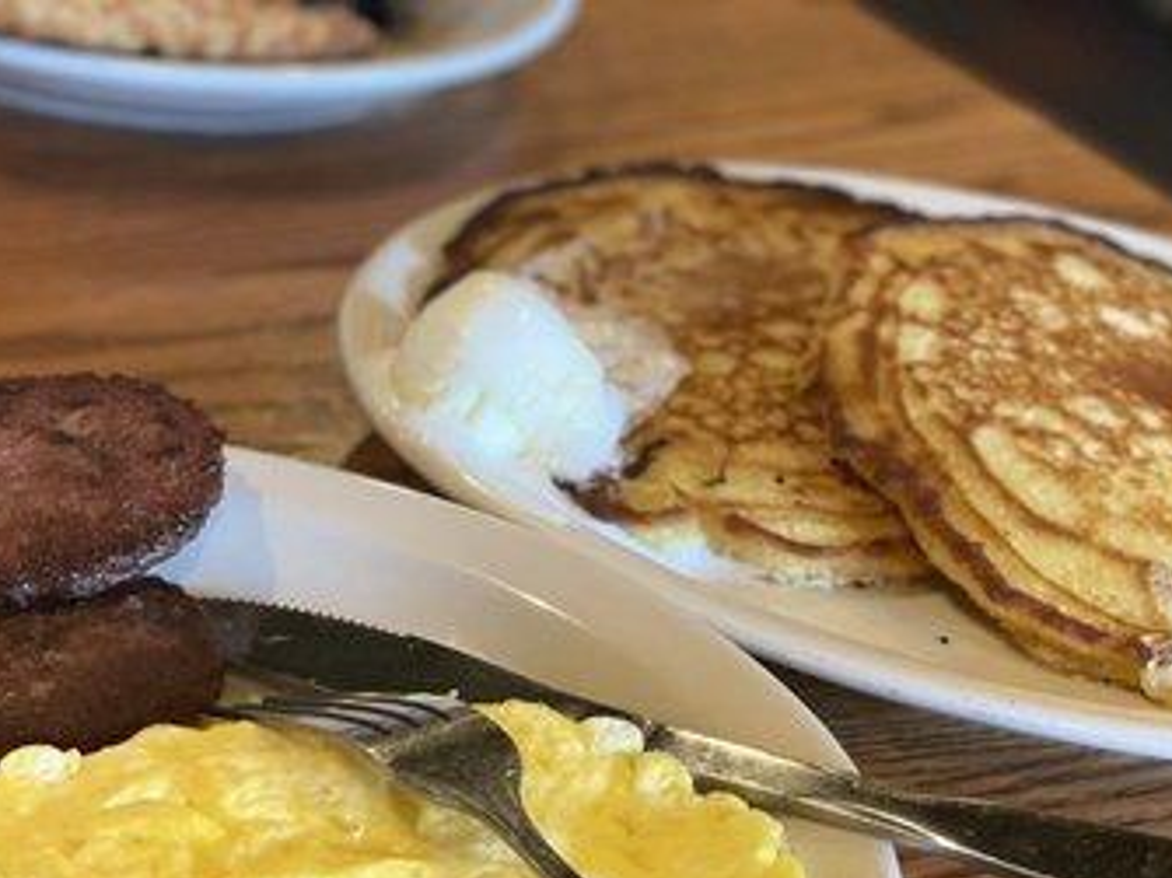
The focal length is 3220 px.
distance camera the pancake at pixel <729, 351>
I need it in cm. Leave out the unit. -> 72.8
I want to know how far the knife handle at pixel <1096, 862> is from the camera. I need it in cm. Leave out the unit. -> 53.0
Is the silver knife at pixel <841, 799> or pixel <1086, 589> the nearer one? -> silver knife at pixel <841, 799>
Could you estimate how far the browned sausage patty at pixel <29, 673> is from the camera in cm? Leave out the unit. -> 57.2
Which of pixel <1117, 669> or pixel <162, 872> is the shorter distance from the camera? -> pixel <162, 872>
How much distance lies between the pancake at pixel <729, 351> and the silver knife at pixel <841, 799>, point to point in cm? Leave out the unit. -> 20.4
